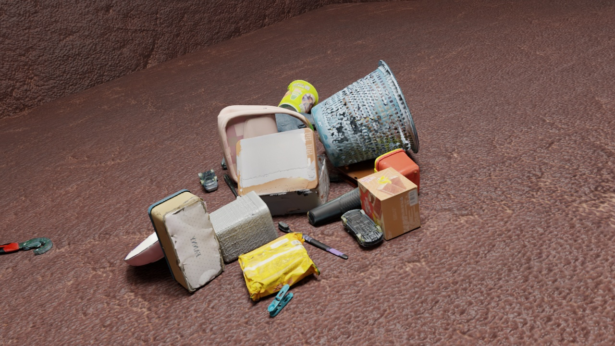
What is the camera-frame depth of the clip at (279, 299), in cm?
72.1
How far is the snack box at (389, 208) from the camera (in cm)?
84.0
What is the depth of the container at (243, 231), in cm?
87.5
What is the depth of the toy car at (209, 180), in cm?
114.5
